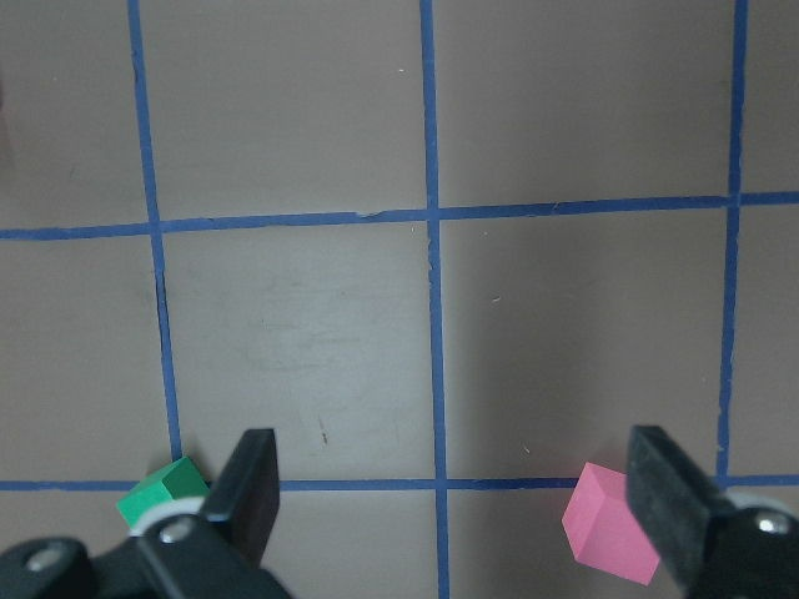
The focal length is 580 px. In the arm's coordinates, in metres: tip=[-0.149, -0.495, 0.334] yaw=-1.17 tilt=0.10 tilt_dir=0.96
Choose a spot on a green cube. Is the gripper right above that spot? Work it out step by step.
Green cube: pixel (179, 479)
Where the gripper would land: (453, 294)
Error right in the image ≈ -0.238 m
Error up in the image ≈ -0.157 m
Image right, in the arm's axes = (cos(yaw), sin(yaw)) = (cos(-1.17), sin(-1.17)) = (0.390, -0.921)
Image up, in the arm's axes = (-sin(yaw), cos(yaw)) = (0.921, 0.390)
Move = error right · image right + error up · image up = -0.238 · (0.390, -0.921) + (-0.157) · (0.921, 0.390) = (-0.237, 0.158) m
Target = tip + move = (-0.149, -0.495) + (-0.237, 0.158) = (-0.386, -0.337) m
Length of the move = √((-0.237)² + 0.158²) = 0.285 m
Lined up (within 0.02 m)? 0.285 ≥ 0.02, so no
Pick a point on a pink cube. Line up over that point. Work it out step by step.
Pink cube: pixel (608, 542)
Where the gripper would land: (453, 294)
Error right in the image ≈ 0.118 m
Error up in the image ≈ -0.188 m
Image right, in the arm's axes = (cos(yaw), sin(yaw)) = (cos(-1.17), sin(-1.17)) = (0.390, -0.921)
Image up, in the arm's axes = (-sin(yaw), cos(yaw)) = (0.921, 0.390)
Move = error right · image right + error up · image up = 0.118 · (0.390, -0.921) + (-0.188) · (0.921, 0.390) = (-0.127, -0.182) m
Target = tip + move = (-0.149, -0.495) + (-0.127, -0.182) = (-0.276, -0.677) m
Length of the move = √((-0.127)² + (-0.182)²) = 0.222 m
Lined up already (within 0.02 m)? 0.222 ≥ 0.02, so no
